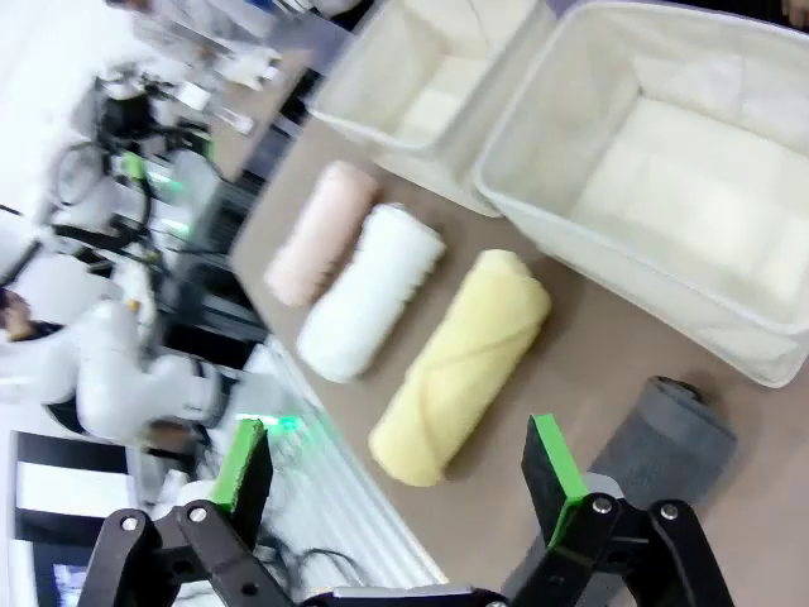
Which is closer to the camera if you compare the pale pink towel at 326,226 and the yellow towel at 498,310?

the yellow towel

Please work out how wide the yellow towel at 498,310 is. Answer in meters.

0.075m

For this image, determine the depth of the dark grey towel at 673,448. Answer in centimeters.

23.5cm

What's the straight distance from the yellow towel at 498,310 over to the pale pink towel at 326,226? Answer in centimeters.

30.8cm

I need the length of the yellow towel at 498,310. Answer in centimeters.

21.6cm

